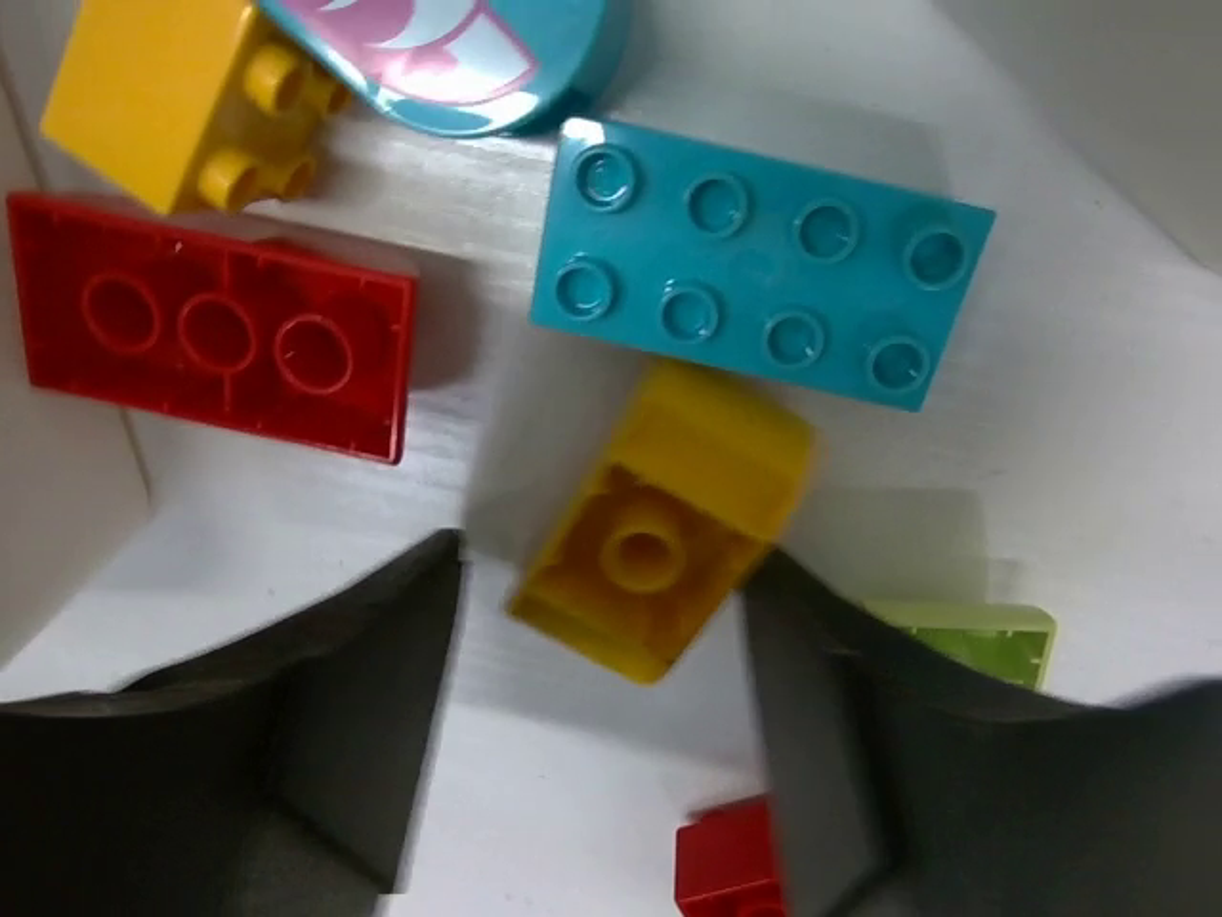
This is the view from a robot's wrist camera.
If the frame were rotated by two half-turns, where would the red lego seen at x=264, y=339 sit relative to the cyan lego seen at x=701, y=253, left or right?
left
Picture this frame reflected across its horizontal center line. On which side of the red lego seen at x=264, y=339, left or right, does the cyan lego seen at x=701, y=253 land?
right
